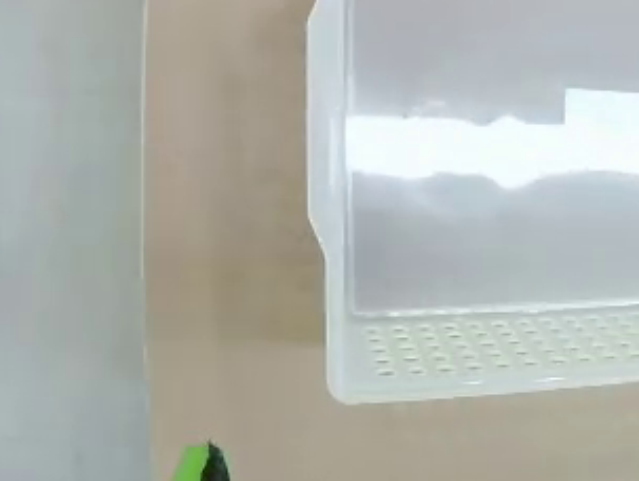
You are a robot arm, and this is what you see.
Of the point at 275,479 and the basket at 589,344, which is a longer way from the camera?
the point at 275,479

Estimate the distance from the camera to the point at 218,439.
approximately 36.2cm

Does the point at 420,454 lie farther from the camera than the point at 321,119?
yes

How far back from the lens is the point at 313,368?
approximately 35.8cm

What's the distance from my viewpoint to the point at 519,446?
approximately 37.0cm

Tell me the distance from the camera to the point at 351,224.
approximately 34.8cm

